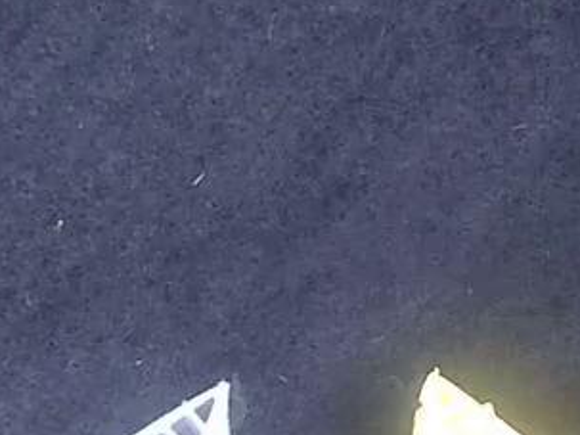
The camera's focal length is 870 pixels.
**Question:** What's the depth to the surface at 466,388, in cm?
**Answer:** About 16.0 centimeters.

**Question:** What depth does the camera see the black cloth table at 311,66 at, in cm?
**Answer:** Maybe 16.5 centimeters.

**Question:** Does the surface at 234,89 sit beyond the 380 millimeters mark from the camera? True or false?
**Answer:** false

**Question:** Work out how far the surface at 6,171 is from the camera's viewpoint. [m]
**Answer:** Close to 0.162 meters.

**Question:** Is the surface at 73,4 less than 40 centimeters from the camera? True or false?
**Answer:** true

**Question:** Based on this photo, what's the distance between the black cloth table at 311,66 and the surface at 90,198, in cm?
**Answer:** About 4.7 centimeters apart.

